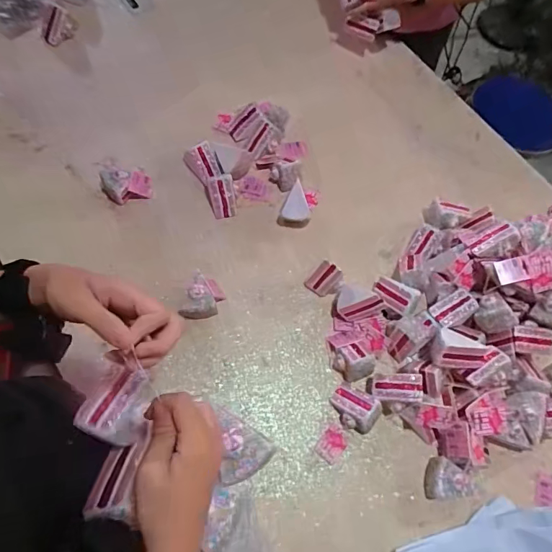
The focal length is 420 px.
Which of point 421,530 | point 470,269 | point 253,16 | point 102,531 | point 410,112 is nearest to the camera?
point 102,531

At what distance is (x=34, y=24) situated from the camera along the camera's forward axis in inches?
41.48

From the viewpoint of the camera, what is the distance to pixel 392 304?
2.664ft

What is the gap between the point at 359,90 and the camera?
1.102m

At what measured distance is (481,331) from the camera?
0.812 metres

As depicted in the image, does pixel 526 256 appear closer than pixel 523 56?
Yes

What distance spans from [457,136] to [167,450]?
99.7 centimetres

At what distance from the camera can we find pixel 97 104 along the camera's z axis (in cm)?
104.1

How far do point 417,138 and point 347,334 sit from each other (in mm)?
534

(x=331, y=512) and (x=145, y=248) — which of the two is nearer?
(x=331, y=512)

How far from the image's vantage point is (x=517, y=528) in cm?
69.3

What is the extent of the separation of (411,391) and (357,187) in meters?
0.476

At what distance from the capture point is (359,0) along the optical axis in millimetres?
1044

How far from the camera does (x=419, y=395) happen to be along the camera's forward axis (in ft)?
2.346

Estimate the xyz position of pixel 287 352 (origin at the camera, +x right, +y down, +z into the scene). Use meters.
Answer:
(0.021, 0.147, 0.797)

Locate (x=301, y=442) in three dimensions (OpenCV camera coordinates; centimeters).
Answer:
(4.5, 29.6, 74.2)

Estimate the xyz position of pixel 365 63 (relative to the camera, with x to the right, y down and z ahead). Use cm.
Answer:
(23.8, -56.5, 110.7)

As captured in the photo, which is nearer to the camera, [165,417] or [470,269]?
[165,417]

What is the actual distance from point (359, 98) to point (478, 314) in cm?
64.9

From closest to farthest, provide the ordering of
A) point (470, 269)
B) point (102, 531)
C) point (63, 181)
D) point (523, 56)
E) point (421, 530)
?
point (102, 531) → point (421, 530) → point (470, 269) → point (63, 181) → point (523, 56)

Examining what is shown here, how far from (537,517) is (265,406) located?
1.581ft

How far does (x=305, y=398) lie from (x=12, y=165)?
82.0 cm

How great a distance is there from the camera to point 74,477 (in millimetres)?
426
